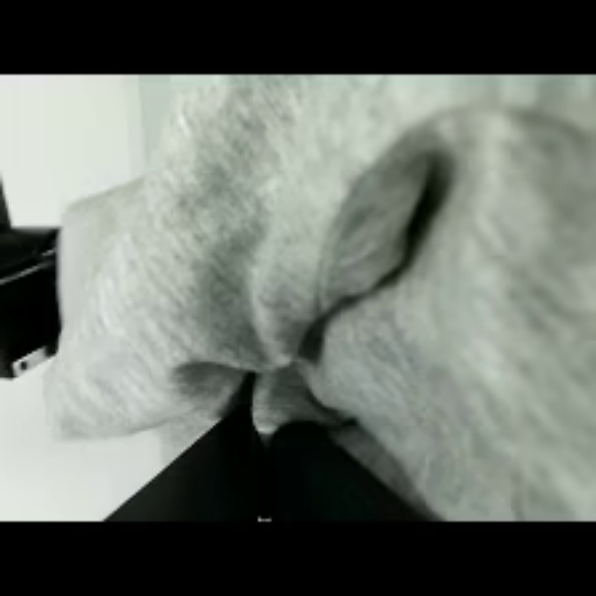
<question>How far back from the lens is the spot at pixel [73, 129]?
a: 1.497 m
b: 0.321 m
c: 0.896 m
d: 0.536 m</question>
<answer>c</answer>
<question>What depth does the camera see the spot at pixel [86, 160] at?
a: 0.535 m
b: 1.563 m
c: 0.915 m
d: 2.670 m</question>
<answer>c</answer>
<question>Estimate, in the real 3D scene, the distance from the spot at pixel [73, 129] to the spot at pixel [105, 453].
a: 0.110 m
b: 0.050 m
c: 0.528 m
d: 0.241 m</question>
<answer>c</answer>
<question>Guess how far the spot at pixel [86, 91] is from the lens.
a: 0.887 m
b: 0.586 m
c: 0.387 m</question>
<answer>a</answer>
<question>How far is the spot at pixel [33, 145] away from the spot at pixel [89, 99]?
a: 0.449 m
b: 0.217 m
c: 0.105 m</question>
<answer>c</answer>
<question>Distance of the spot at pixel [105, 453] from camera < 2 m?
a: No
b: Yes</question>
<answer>b</answer>
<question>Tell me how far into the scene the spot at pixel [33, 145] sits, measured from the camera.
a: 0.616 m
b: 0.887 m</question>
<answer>b</answer>
